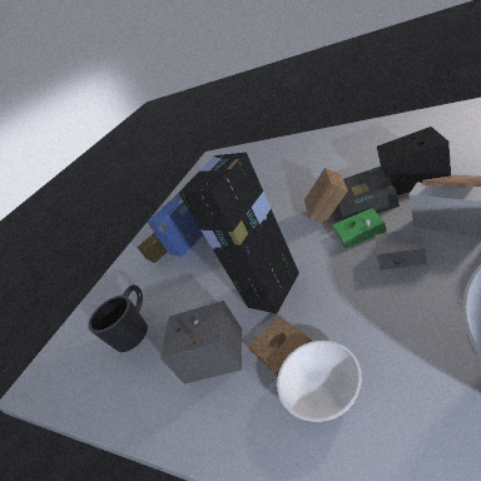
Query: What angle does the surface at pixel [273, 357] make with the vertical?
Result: 89 deg
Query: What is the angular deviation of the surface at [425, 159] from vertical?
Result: 0 deg
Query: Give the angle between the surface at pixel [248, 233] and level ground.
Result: 90 deg
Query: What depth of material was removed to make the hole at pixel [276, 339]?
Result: 7mm
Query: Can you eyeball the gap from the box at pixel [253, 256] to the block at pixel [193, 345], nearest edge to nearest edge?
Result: 37mm
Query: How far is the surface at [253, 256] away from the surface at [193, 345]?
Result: 139mm
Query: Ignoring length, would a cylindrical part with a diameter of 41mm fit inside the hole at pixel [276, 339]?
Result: no
